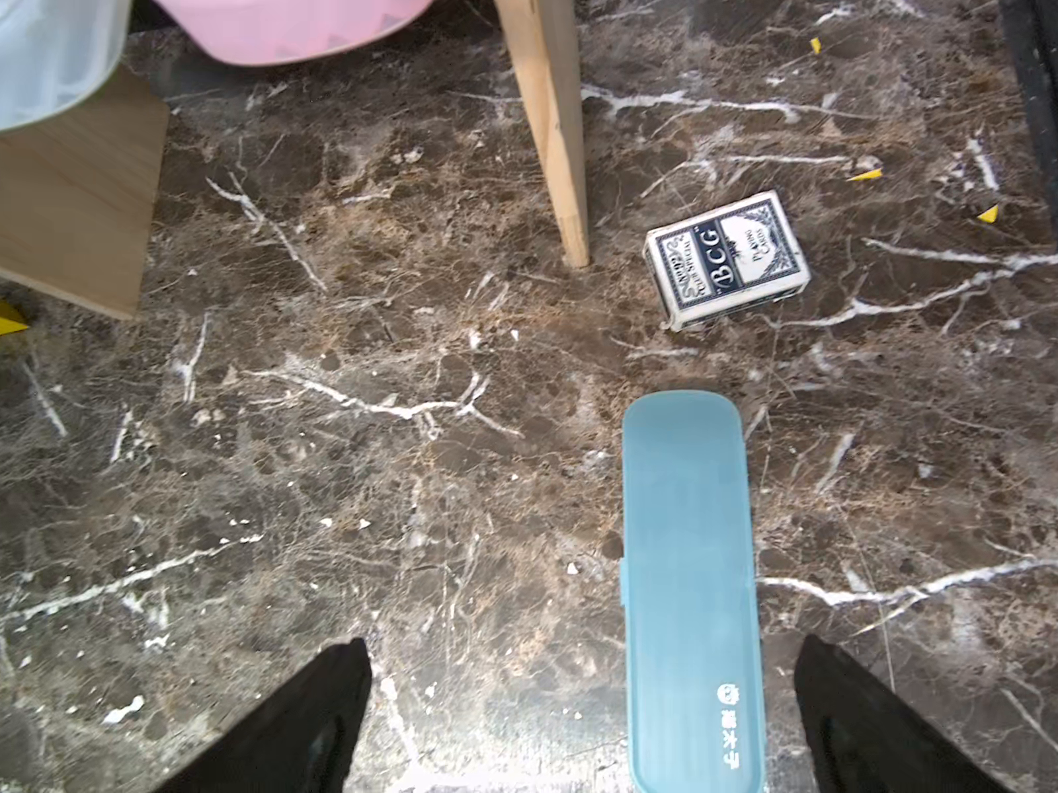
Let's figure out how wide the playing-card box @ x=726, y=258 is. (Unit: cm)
9.3

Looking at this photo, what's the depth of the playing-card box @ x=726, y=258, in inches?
11.6

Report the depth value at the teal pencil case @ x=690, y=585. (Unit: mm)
260

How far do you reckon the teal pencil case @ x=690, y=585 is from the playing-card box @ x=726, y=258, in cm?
19.5

